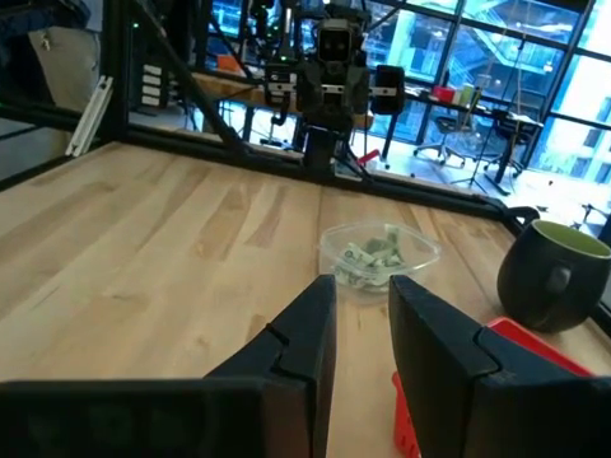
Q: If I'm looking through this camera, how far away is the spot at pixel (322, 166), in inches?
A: 29.6
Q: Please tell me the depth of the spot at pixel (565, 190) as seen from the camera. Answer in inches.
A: 172.1
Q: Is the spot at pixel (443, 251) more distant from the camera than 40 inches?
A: No.
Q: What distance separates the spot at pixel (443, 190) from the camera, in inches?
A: 32.7
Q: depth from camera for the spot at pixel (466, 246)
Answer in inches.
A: 24.6
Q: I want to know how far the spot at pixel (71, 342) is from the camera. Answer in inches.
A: 12.3
